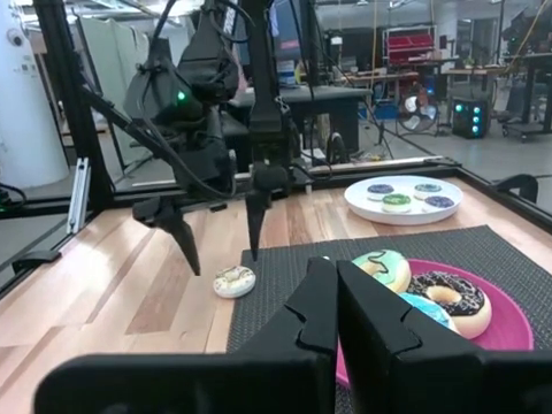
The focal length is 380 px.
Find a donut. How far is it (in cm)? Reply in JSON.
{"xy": [235, 282], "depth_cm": 42.6}
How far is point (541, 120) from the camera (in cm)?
380.2
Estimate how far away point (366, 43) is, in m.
3.458
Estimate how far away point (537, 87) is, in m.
3.717
